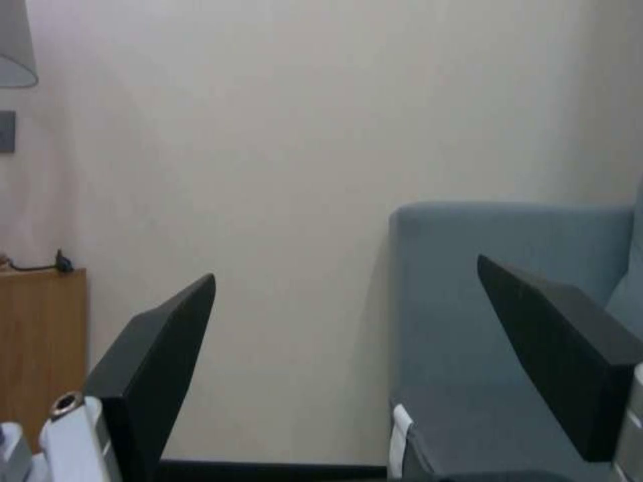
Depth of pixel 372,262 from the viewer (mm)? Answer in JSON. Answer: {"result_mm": 890}
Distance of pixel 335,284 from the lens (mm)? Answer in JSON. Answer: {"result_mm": 891}
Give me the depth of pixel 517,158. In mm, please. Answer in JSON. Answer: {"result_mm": 885}
